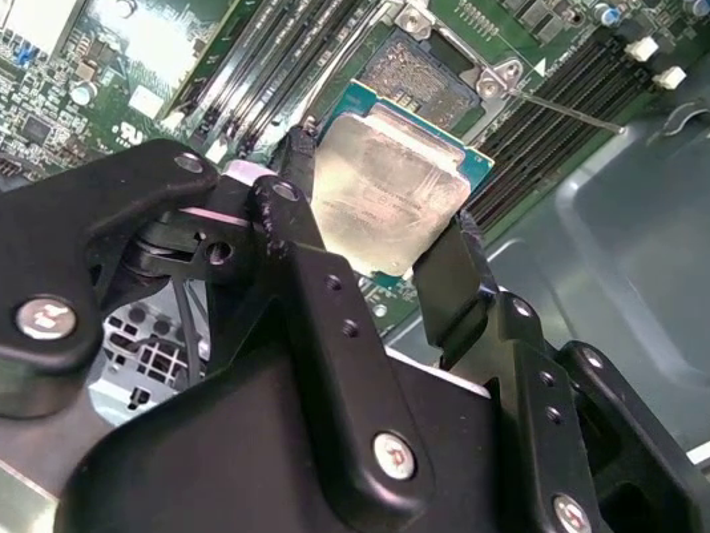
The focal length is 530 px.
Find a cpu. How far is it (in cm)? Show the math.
Location: (384, 176)
Opposite edges: (316, 150), (444, 226)
Span in the image = √((444 - 316)² + (226 - 150)²) = 149 px
Physical span ≈ 4.2 cm
Distance from the camera = focal length × physical span / span in the image = 530 × 4.2 / 149 = 14.9 cm
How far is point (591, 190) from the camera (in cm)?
25.5
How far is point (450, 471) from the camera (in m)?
0.07
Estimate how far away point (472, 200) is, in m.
0.27
